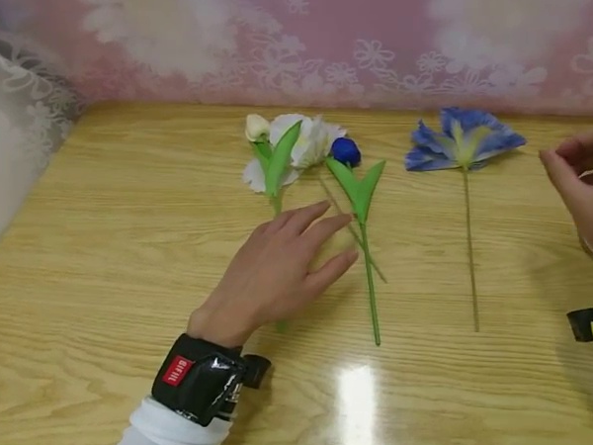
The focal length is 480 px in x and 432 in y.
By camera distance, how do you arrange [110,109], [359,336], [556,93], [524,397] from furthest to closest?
[110,109], [556,93], [359,336], [524,397]

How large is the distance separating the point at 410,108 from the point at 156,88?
0.348 meters

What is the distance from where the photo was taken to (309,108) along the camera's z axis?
65.8 centimetres

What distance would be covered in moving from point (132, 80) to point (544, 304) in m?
0.606

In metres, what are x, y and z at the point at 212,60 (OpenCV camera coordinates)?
(-0.102, -0.222, 0.607)

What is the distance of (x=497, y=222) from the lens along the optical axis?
1.683ft

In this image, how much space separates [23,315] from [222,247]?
0.207 m

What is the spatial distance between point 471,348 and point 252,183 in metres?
0.326

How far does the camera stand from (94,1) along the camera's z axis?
0.563 m

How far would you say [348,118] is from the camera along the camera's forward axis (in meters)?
0.644

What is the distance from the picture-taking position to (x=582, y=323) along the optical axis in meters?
0.347

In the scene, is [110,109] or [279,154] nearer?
[279,154]

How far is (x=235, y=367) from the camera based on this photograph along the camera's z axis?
0.359 metres

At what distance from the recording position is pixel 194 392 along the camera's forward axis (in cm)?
35.7

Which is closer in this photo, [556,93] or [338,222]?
[338,222]

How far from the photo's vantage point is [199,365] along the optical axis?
1.185ft

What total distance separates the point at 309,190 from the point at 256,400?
262 mm

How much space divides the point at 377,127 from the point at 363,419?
39.6 centimetres

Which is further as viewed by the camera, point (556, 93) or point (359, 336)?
point (556, 93)

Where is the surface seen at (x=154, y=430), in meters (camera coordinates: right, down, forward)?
(-0.096, 0.160, 0.353)

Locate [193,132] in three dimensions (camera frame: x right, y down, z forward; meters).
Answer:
(-0.136, -0.135, 0.672)

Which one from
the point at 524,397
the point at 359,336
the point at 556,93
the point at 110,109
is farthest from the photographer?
the point at 110,109

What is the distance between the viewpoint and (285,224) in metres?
0.443
